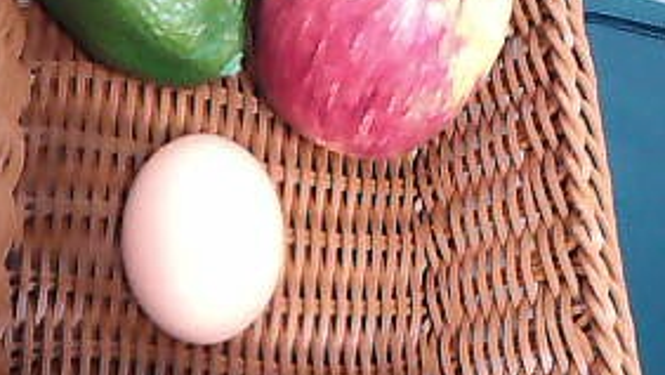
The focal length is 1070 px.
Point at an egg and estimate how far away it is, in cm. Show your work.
Location: (203, 225)
Edges: (202, 135), (202, 343)
Span in the image = 343 − 135 = 208 px
Actual span ≈ 5.7 cm
Depth = focal length × actual span / span in the image = 1070 × 5.7 / 208 = 29.3 cm
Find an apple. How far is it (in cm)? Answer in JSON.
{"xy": [383, 22], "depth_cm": 28.5}
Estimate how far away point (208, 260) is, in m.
0.274
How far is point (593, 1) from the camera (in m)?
0.416
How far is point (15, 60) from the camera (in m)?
0.307
